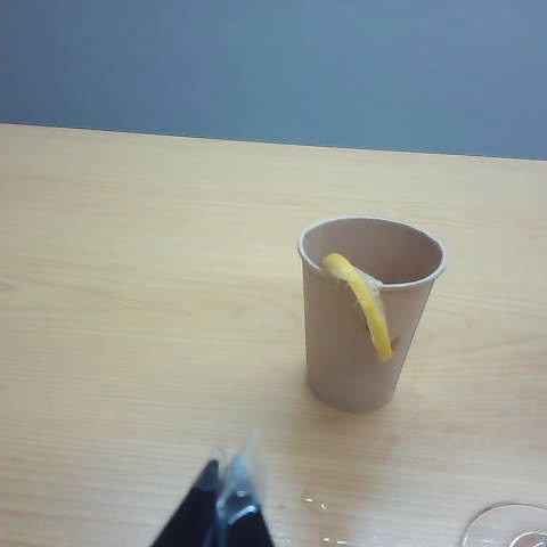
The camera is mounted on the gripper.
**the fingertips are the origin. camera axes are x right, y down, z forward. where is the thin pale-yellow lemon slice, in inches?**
1.8, -1.3, 4.9

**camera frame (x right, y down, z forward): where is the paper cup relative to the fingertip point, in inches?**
2.0, 0.7, 7.3

